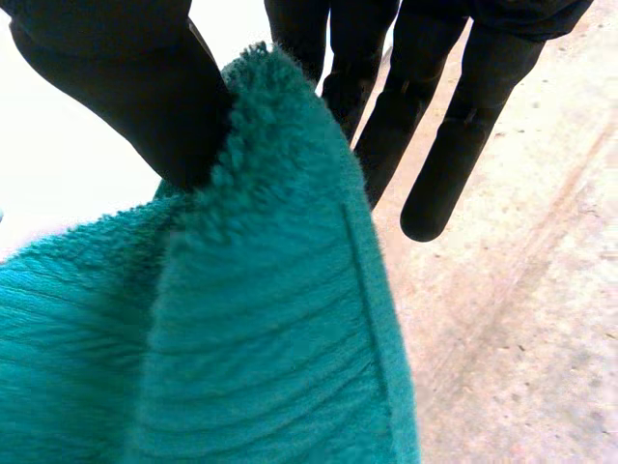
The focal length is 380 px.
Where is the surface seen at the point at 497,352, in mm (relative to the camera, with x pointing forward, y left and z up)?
(654, -333, -214)

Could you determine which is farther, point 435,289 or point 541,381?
point 435,289

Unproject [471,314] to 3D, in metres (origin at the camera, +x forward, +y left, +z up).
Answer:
(0.697, -0.306, -0.158)

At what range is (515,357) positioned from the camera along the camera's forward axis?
2.093ft

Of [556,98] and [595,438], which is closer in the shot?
[595,438]

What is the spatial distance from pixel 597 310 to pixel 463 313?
204 millimetres

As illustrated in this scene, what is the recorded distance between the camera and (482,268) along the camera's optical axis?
0.715 m

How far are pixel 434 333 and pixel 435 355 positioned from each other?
0.039 m

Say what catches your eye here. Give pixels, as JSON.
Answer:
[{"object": "towel", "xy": [241, 367]}]

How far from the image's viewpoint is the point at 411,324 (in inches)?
29.53

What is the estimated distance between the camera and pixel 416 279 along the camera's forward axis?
776 millimetres

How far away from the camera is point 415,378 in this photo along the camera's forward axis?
2.330 feet

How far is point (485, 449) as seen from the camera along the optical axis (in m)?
0.614

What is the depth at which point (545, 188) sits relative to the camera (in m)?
0.705

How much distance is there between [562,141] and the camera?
2.348 ft

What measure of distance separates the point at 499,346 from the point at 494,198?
0.925ft

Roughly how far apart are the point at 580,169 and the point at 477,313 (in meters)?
0.321
